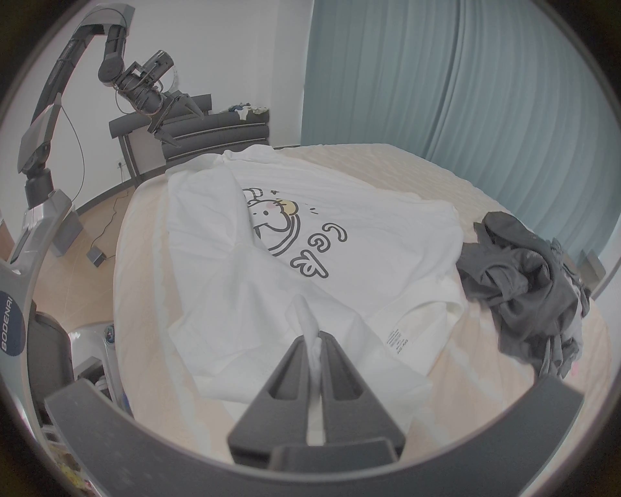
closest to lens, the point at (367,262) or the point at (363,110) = the point at (367,262)
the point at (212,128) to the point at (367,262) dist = 194 cm
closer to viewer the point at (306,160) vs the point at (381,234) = the point at (381,234)
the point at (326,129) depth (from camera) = 169 cm
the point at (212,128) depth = 130 cm
